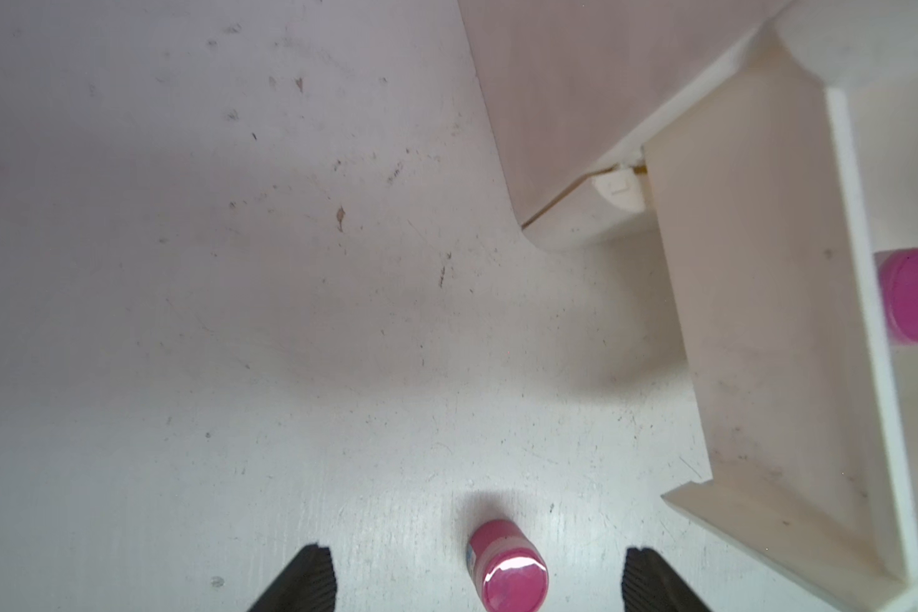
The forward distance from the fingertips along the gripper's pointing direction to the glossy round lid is 6.3 centimetres.
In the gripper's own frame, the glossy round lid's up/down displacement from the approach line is 9.3 centimetres down.
